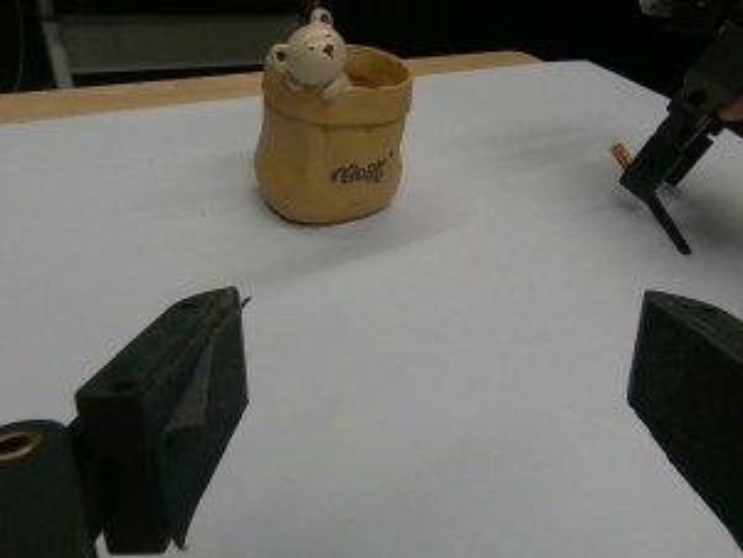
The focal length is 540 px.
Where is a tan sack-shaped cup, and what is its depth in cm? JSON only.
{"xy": [329, 164], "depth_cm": 27.6}
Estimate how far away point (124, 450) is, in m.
0.067
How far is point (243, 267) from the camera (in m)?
0.266
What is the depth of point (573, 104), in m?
0.518
